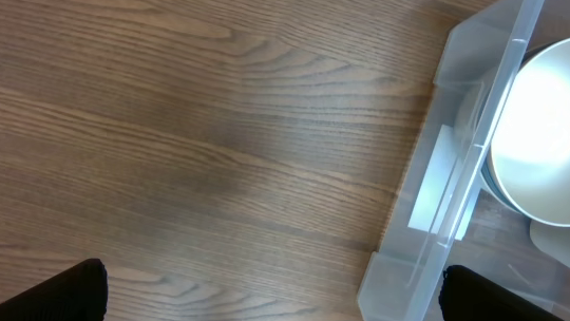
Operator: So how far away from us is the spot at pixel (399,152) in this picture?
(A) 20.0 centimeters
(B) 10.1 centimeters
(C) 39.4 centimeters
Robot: (C)
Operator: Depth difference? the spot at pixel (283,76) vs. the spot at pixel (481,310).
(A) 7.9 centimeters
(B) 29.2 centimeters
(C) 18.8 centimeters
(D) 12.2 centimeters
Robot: (B)
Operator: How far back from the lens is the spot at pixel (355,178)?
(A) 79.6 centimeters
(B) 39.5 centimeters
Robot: (B)
